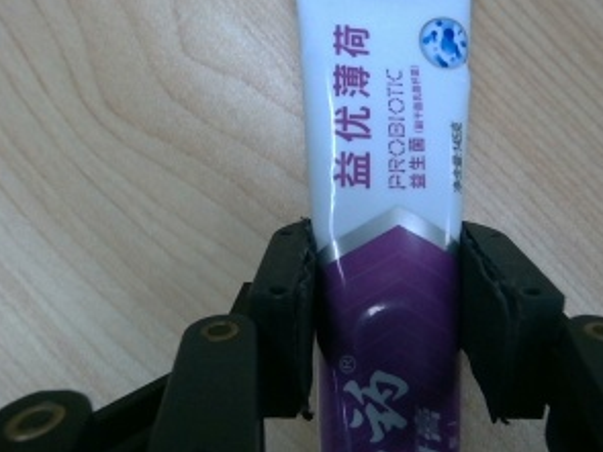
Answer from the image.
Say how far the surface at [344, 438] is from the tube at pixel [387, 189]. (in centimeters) 4.6 cm.
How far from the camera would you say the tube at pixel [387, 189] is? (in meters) 0.083 m.
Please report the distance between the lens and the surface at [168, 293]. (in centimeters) 11.7 cm.
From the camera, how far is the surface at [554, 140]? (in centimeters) 10.7 cm.
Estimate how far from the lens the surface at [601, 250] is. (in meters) 0.104 m.
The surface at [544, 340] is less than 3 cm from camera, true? No.
